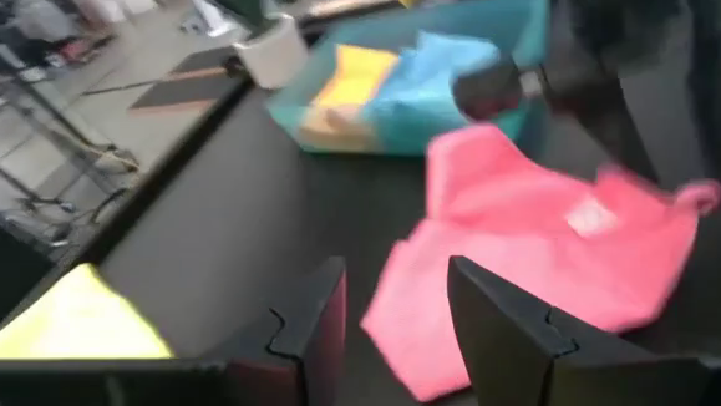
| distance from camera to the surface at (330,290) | 0.08 metres |
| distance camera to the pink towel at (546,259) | 0.25 metres |
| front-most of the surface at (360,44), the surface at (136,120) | the surface at (360,44) |
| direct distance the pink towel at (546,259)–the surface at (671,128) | 0.16 metres |
